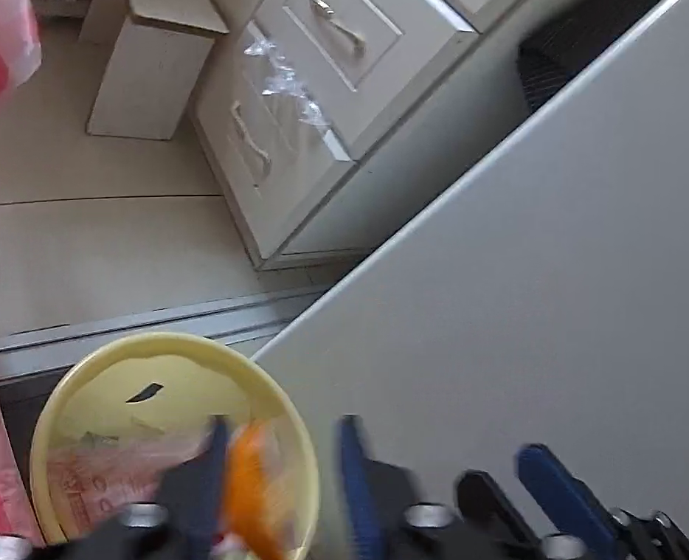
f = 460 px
### Camera-to-point (206, 11) range?
(a) 46.5 centimetres (b) 67.5 centimetres (c) 97.9 centimetres
b

### Tell me which of point (459, 18) and point (130, 109) is more distant from the lens.
(a) point (130, 109) (b) point (459, 18)
a

### Can you tell how much farther the camera is from point (52, 30) than from point (299, 498)?
(a) 20.4 centimetres (b) 44.0 centimetres (c) 94.8 centimetres (d) 204.3 centimetres
b

### Find the distance between point (175, 5) and the camera.
(a) 63.3 centimetres (b) 119.2 centimetres
a

